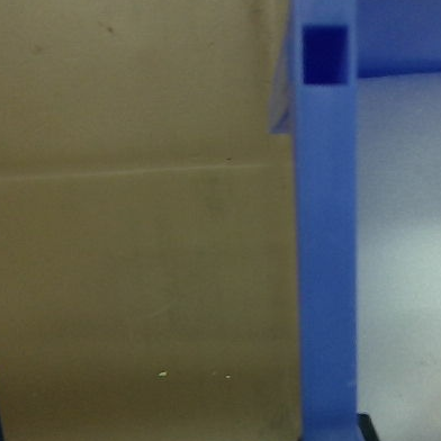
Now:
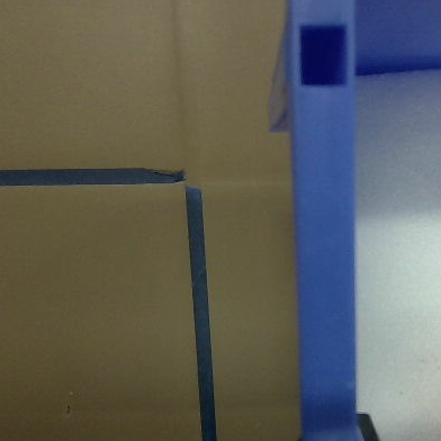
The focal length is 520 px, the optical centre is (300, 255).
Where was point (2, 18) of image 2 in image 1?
out of view
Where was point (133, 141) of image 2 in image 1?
out of view
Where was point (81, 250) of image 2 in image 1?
out of view
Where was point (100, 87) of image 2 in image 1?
out of view
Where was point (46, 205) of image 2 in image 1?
out of view
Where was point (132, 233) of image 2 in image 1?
out of view
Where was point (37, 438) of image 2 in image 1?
out of view
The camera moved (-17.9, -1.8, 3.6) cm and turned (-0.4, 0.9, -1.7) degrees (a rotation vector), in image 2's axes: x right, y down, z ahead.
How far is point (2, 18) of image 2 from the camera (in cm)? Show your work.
Same point in image 1: out of view, so can't triangulate
Estimated depth ≈ 31.4 cm
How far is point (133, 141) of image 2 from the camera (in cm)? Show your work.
Same point in image 1: out of view, so can't triangulate
Estimated depth ≈ 33.1 cm
